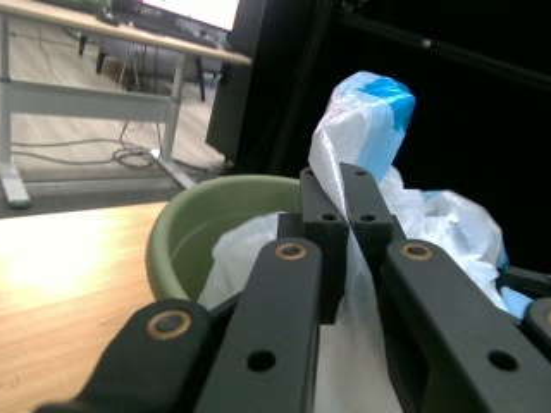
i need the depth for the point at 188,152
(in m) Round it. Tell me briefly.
Estimated at 2.6 meters.

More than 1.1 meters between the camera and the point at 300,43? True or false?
True.

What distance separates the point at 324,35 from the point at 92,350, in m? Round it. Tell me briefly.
roughly 1.5 meters

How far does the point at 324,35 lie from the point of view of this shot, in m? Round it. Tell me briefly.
1.5 meters or so.

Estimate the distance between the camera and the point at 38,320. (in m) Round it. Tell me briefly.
0.4 meters from the camera.

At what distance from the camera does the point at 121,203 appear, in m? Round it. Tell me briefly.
About 1.8 meters from the camera.

